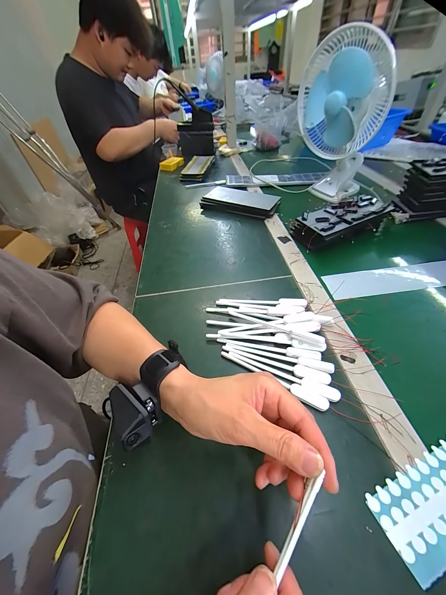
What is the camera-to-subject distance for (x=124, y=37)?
2.781ft

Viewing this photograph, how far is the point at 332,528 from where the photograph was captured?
19.9 centimetres

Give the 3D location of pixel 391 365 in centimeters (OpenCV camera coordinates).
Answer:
(22.6, 9.1, 29.9)

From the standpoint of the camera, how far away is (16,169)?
1478mm

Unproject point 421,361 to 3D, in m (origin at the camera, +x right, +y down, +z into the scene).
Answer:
(0.268, 0.086, 0.302)

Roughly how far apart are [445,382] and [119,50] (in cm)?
140.4

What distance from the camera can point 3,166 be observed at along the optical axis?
1.45 metres

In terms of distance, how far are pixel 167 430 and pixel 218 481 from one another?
7.5 cm

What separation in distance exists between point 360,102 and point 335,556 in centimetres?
70.8

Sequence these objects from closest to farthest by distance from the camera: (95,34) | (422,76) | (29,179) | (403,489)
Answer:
(403,489) → (95,34) → (422,76) → (29,179)

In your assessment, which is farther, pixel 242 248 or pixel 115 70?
pixel 115 70

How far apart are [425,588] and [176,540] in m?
0.20

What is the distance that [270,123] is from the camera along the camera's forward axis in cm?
97.9

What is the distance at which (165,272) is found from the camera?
45.1cm

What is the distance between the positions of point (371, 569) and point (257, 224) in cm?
55.6

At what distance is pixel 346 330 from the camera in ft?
1.08

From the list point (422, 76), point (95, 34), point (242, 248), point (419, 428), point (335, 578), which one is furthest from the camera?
point (422, 76)

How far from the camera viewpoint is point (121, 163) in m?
1.06

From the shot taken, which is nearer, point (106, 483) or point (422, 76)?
point (106, 483)

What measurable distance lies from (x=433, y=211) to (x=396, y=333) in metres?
0.38

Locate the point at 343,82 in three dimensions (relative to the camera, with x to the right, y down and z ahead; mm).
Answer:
(282, -504, 522)

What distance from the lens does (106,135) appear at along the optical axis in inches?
35.95
